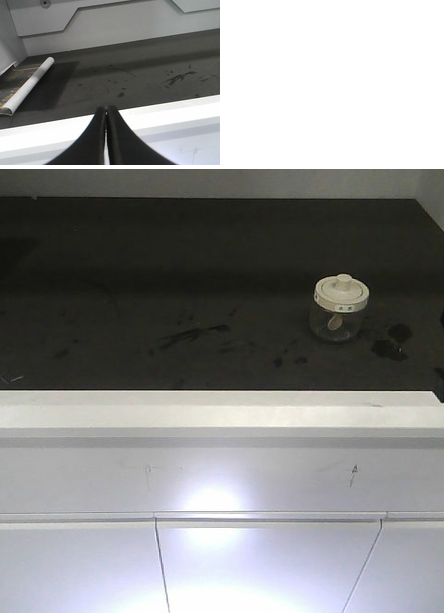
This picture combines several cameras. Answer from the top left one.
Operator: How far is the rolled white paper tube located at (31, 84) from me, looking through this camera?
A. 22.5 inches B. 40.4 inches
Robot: A. 22.5 inches
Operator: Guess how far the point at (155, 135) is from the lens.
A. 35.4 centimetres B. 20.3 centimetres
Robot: A. 35.4 centimetres
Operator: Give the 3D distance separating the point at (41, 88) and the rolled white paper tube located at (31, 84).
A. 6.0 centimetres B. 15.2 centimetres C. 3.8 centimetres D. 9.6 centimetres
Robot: C. 3.8 centimetres
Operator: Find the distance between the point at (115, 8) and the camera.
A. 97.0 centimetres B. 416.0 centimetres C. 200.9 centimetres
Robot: A. 97.0 centimetres
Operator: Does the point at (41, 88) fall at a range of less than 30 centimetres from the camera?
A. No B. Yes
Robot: A. No
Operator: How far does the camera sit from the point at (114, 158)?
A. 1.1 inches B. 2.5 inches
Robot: B. 2.5 inches
